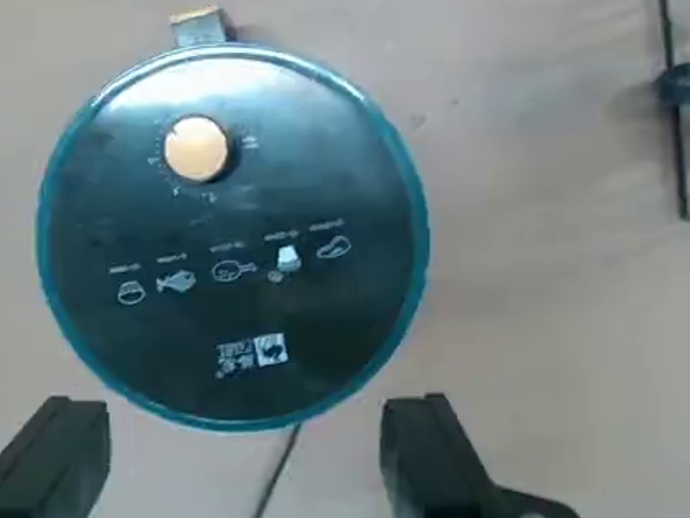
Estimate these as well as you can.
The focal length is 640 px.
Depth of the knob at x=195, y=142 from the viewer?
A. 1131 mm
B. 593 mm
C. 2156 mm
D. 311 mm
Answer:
D
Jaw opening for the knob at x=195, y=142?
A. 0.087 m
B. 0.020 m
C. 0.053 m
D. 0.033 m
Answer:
D
